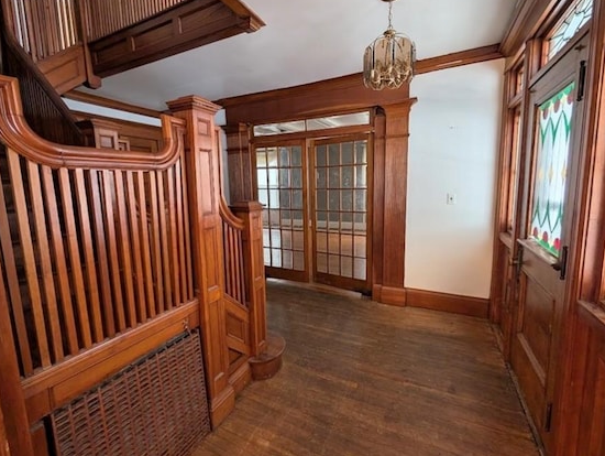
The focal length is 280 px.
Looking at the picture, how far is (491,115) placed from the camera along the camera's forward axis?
102 inches

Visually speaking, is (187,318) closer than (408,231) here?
Yes

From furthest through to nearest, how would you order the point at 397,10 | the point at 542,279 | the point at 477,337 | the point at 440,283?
the point at 440,283 → the point at 477,337 → the point at 397,10 → the point at 542,279

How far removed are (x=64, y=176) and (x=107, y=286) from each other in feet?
1.61

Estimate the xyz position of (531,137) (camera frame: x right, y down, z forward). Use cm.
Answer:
(152, -60, 183)

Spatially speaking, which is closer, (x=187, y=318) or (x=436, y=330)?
(x=187, y=318)

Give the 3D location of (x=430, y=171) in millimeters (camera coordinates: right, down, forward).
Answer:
(1353, -603, 2938)

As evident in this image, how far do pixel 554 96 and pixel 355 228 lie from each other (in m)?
2.25

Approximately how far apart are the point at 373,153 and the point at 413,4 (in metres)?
1.52

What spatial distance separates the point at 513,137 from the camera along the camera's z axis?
244 centimetres

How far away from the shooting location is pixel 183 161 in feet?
4.98

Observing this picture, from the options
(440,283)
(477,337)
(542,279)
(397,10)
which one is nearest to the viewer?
(542,279)

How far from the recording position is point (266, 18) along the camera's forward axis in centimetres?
202

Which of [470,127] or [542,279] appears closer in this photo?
[542,279]

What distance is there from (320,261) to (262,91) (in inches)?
93.3

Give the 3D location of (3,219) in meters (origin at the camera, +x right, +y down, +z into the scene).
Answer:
(-0.98, -0.03, 0.95)

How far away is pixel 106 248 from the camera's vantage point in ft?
4.14

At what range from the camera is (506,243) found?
2404mm

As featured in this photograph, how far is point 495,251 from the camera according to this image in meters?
2.74

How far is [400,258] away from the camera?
3205mm

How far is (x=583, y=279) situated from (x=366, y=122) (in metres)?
2.53

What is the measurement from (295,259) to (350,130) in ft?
6.20

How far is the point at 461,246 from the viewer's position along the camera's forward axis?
293 cm
